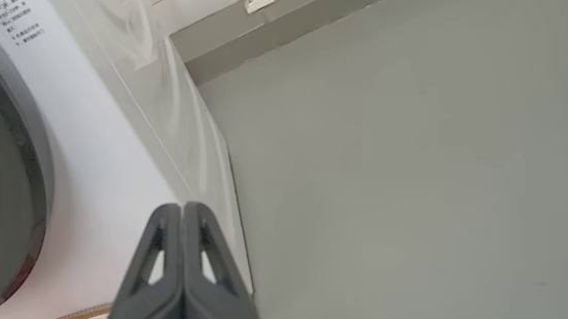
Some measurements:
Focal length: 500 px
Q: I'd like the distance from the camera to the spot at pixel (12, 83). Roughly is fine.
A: 40cm
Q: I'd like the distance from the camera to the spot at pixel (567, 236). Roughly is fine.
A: 64cm
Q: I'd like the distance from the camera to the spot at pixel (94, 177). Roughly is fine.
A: 49cm
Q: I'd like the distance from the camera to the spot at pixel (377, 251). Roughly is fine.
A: 71cm
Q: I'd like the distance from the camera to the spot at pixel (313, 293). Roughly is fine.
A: 69cm
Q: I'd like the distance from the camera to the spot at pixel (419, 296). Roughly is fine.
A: 64cm
